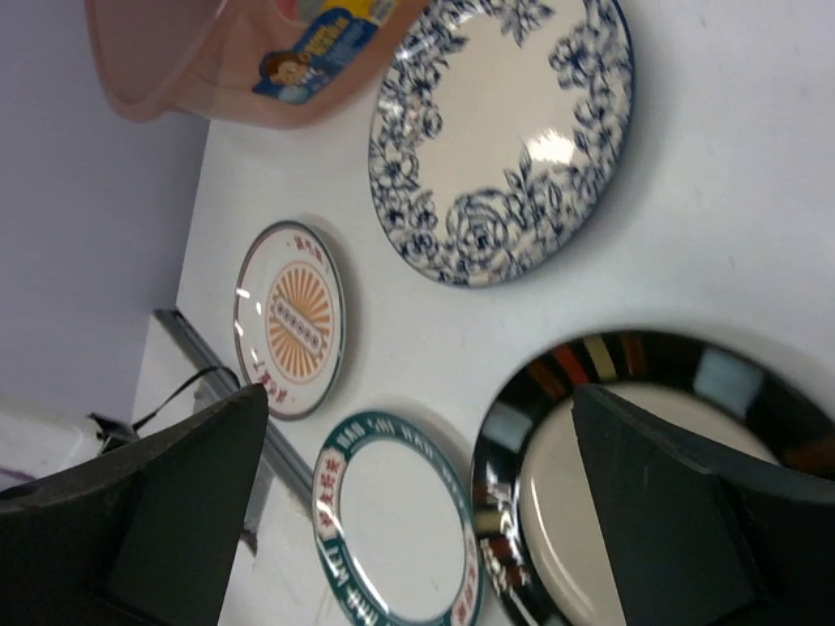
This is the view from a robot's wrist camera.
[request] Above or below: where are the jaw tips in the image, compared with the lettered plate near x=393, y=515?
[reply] above
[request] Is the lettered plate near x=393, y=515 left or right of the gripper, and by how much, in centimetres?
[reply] left: 2.3 centimetres
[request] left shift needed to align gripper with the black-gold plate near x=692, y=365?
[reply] no
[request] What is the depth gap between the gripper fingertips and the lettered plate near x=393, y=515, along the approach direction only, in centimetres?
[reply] 8.0 centimetres
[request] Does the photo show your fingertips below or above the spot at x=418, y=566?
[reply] above
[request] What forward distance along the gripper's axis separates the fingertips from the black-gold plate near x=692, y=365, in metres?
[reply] 0.069 metres
